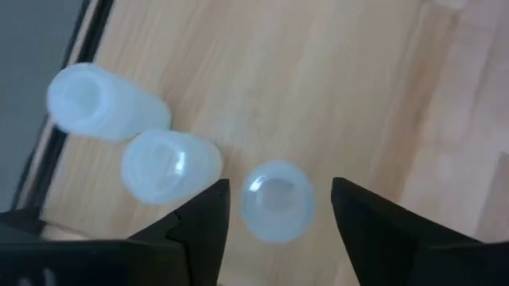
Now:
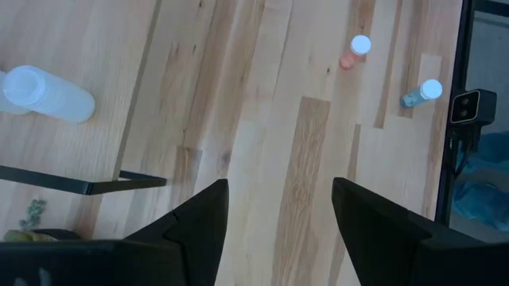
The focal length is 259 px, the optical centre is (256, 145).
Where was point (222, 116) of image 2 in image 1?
[386, 167]
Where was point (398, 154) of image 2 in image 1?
out of view
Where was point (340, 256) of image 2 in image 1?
out of view
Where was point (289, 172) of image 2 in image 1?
hidden
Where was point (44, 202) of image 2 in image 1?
hidden
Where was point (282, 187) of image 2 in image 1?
hidden
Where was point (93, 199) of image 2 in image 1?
hidden
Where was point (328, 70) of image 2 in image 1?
out of view
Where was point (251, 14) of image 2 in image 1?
[437, 30]
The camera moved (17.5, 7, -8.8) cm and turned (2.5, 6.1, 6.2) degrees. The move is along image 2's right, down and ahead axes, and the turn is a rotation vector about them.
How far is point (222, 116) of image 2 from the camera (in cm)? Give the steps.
Same point in image 1: (386, 167)
Lens distortion: small
Without the rotation = (386, 167) rotated by (-2.5, -6.1, -6.2) degrees = (356, 165)
Shift in x = 356 - 222 = 134 px
Pixels from centre = 356 - 256 = 100 px
Depth = (focal length * move right - pixels from centre * move ahead) / shift = (259 * 17.5 - 100 * (-8.8)) / 134 = (4532.5 - (-880)) / 134 = 5412.5 / 134 = 40.4 cm
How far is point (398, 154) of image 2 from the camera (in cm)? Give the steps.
Same point in image 1: out of view, so can't triangulate
Depth ≈ 39.7 cm
